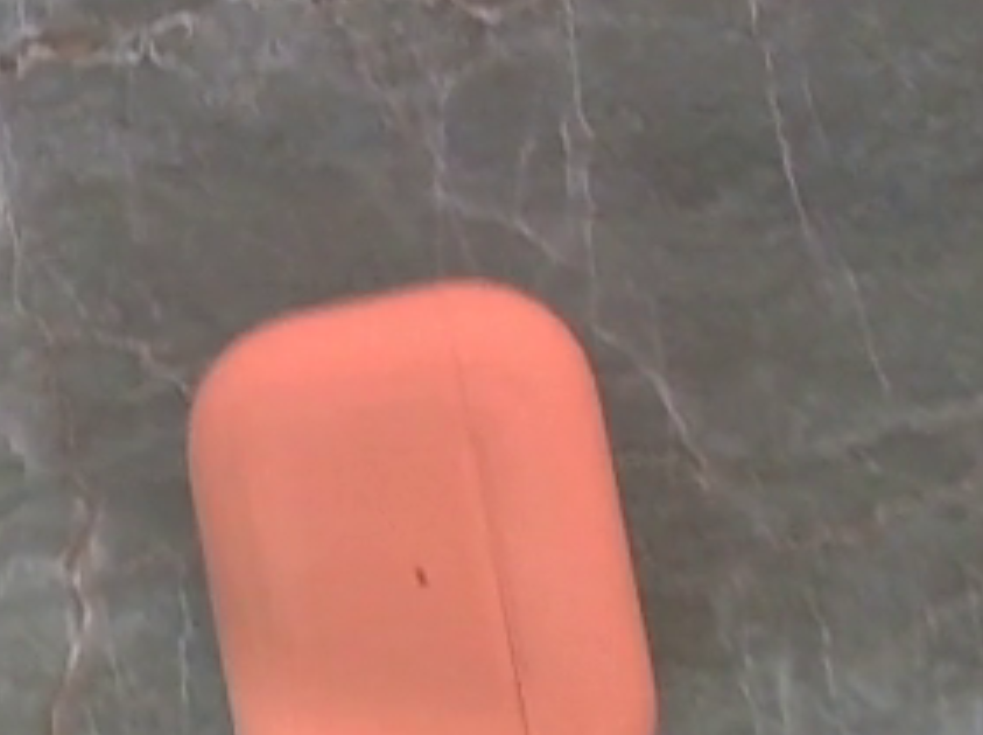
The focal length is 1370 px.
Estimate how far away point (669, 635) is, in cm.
15.8
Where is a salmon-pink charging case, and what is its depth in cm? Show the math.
Position in the image: (411, 530)
Edges: (217, 617), (625, 535)
Size in pixels = √((625 - 217)² + (617 - 535)²) = 416 px
True size ≈ 4.3 cm
Depth = focal length × true size / size in pixels = 1370 × 4.3 / 416 = 14.2 cm
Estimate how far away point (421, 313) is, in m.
0.144
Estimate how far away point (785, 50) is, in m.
0.160
